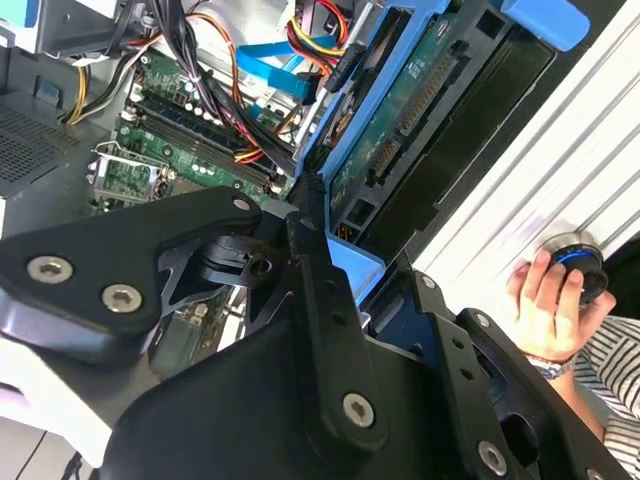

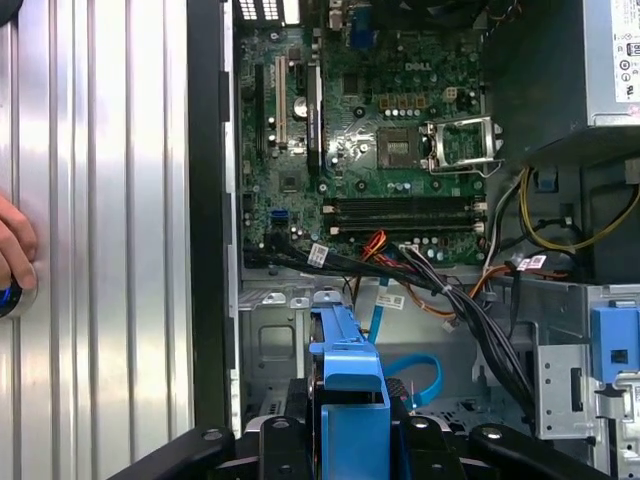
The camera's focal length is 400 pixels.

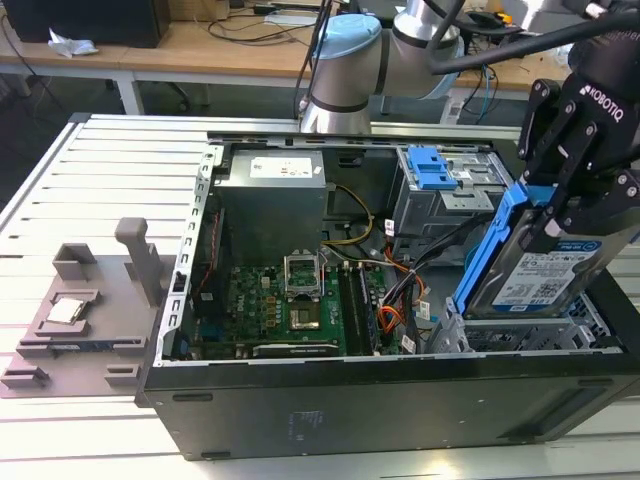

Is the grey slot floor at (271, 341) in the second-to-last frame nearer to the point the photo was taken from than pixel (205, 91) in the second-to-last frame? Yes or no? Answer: no
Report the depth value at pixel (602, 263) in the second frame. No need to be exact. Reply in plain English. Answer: Close to 38 centimetres.
